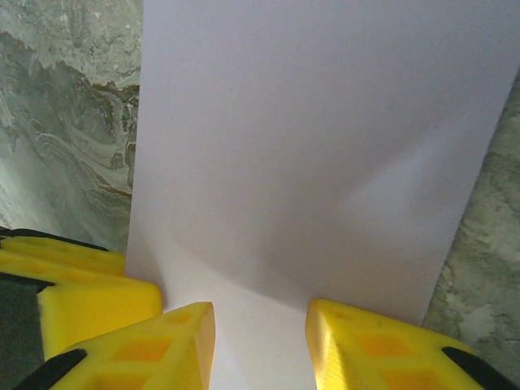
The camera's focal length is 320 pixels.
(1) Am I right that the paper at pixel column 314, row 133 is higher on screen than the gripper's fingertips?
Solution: yes
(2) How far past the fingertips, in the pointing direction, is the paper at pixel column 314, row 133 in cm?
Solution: 0.8
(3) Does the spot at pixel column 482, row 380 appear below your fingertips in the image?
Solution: yes
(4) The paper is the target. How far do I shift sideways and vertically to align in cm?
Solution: 1.2 right, 5.2 up
